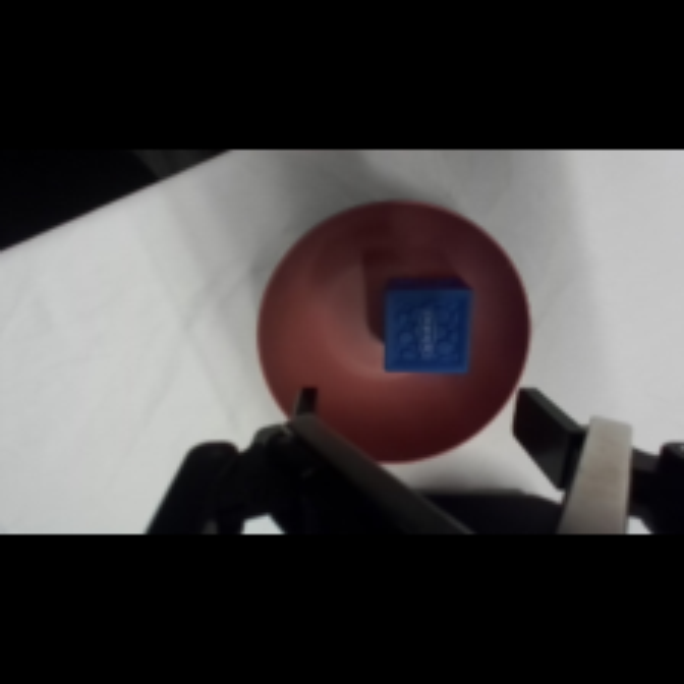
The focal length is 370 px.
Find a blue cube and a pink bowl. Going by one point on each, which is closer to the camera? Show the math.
Blue cube: at (429, 325), depth ≈ 23.0 cm
Pink bowl: at (322, 309), depth ≈ 27.9 cm
Comparison: 23.0 < 27.9
Closer: blue cube
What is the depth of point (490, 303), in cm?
25.1
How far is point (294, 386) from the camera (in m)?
0.261
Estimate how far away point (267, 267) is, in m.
0.278
